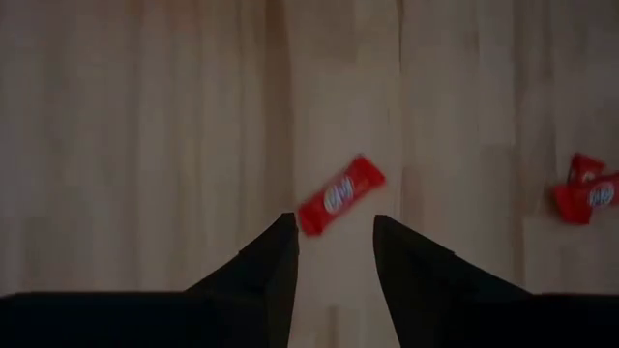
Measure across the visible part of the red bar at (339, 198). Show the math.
True size ≈ 3.2 cm
Edges: (327, 184), (348, 208)
Size in pixels = √((348 - 327)² + (208 - 184)²) = 32 px
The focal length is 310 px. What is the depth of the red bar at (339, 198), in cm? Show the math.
Distance from the camera = focal length · true size / size in pixels = 310 · 3.2 / 32 = 31.0 cm
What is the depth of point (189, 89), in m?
0.295
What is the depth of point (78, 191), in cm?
27.8
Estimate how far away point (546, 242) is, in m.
0.339
